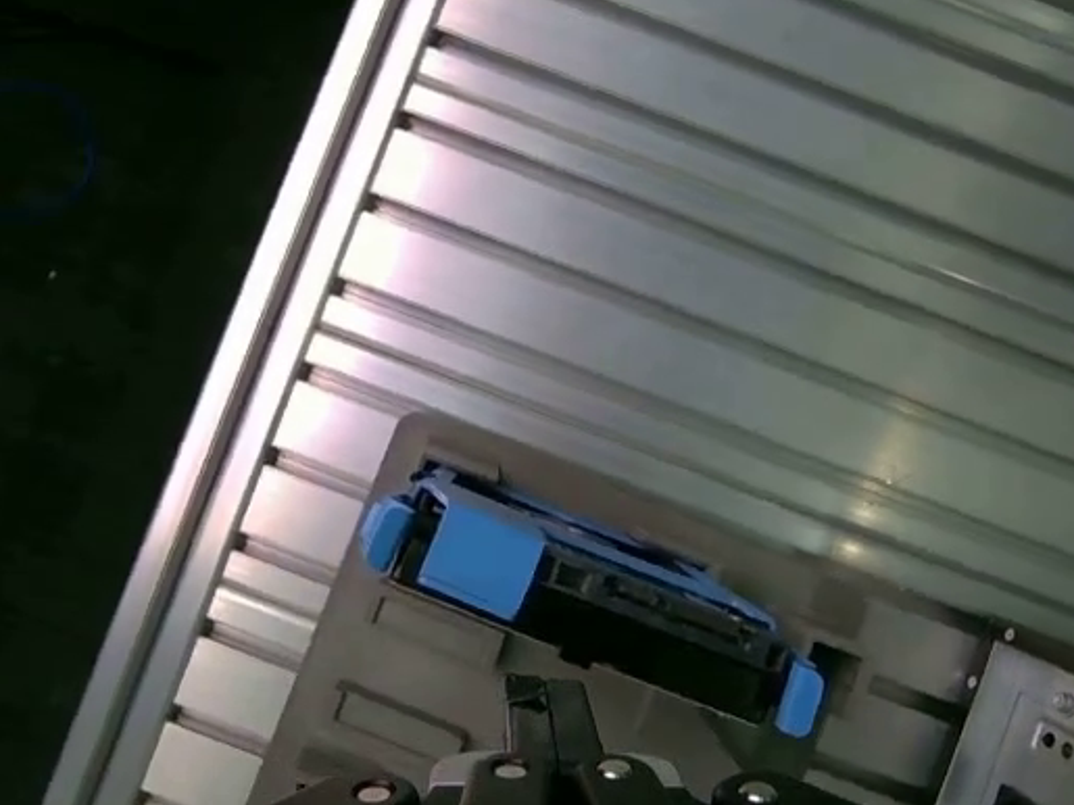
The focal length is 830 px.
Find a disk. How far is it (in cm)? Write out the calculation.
Location: (584, 589)
Edge pixels: (375, 504), (824, 690)
Apparent size = √((824 - 375)² + (690 - 504)²) = 486 px
Real size ≈ 11.6 cm
Distance from the camera = focal length · real size / apparent size = 830 · 11.6 / 486 = 19.8 cm
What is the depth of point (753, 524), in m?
0.360
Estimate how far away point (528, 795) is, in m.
0.103
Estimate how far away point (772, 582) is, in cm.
35.4
